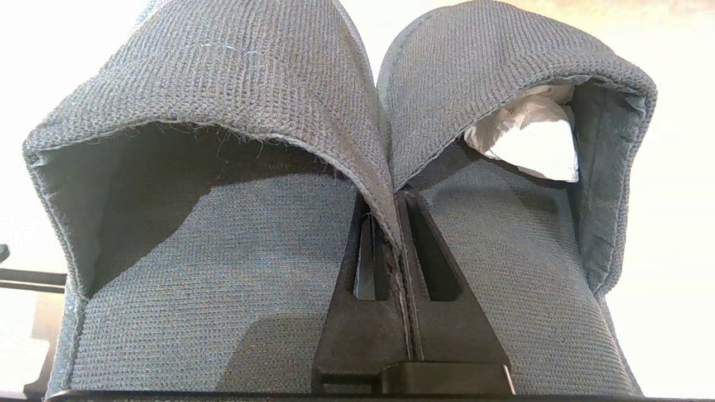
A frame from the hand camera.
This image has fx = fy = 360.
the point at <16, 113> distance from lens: 21.0 inches
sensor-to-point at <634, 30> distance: 21.6 inches
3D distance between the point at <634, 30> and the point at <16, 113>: 37.5 inches
